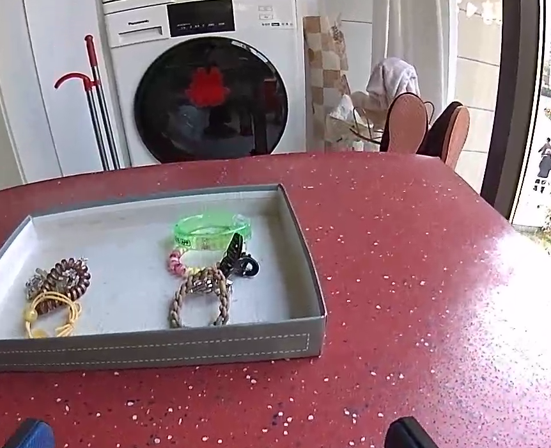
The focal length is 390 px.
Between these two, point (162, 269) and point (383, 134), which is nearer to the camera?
point (162, 269)

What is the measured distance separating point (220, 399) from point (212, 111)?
1.145 m

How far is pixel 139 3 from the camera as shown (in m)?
1.040

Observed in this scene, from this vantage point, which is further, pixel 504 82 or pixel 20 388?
pixel 504 82

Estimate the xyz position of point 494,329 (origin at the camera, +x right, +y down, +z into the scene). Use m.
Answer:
(0.183, 0.075, 0.280)

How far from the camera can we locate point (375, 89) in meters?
1.050

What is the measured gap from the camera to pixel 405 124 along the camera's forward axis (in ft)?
2.956

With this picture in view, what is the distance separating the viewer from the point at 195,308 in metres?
0.294

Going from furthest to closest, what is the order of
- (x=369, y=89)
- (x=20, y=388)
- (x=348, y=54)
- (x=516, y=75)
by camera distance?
(x=348, y=54) → (x=369, y=89) → (x=516, y=75) → (x=20, y=388)

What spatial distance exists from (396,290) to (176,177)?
0.350m

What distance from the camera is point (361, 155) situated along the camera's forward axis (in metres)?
0.612

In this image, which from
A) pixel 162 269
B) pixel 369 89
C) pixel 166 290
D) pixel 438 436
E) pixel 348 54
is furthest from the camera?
pixel 348 54

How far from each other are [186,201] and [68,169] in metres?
1.091

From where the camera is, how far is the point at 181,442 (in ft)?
0.644

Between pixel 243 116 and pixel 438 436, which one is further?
pixel 243 116

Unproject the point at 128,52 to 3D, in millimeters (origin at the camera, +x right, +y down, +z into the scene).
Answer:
(-433, -567, 1110)

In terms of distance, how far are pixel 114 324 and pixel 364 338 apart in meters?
0.190

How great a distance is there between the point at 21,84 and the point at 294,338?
118.1 cm

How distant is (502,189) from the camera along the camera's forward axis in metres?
0.995

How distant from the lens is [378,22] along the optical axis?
116.7 centimetres

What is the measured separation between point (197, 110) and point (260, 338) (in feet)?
3.682

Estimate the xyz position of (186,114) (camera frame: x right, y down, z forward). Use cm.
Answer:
(-27.9, -37.0, 124.4)

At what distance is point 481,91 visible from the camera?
1.338 metres
